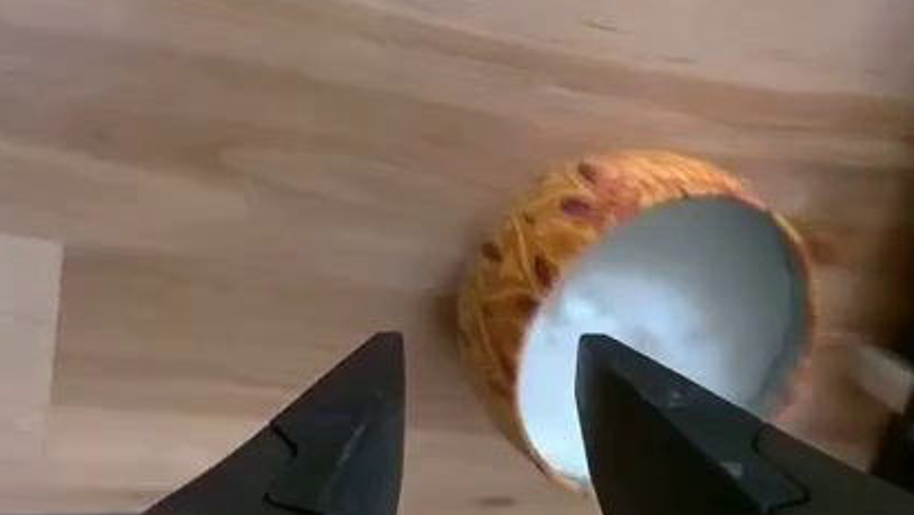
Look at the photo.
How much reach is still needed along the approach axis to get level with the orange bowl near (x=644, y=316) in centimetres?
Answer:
About 2.6 centimeters along the axis.
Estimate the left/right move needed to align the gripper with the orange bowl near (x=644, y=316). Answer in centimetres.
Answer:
My estimate is 2.9 centimeters to the right.
